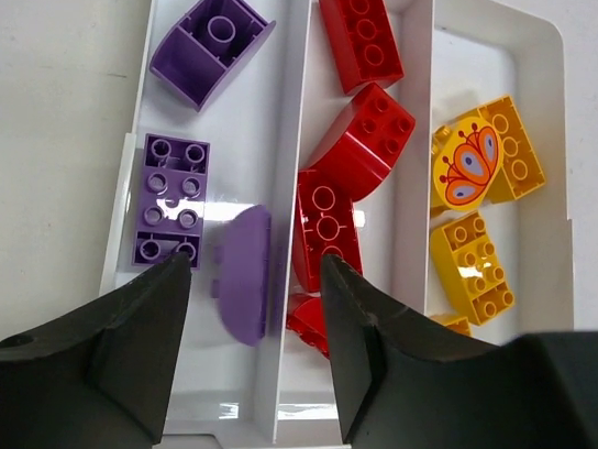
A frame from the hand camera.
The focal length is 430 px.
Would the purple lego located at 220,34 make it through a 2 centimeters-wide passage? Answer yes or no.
no

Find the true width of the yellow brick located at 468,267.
It's about 3.6 centimeters across.

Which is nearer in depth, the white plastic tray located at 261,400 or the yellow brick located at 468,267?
The white plastic tray is closest.

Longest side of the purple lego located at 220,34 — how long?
My estimate is 5.5 centimeters.

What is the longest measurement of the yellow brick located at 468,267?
6.3 centimeters, roughly.

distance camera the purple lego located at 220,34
The purple lego located at 220,34 sits about 20.6 centimeters away.

